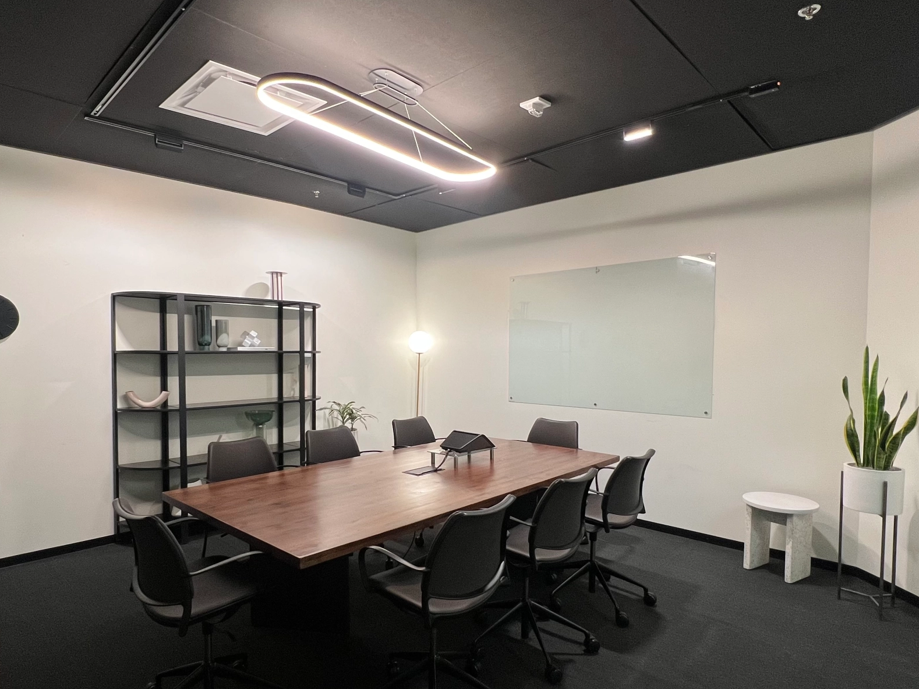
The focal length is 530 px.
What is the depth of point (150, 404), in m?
4.38
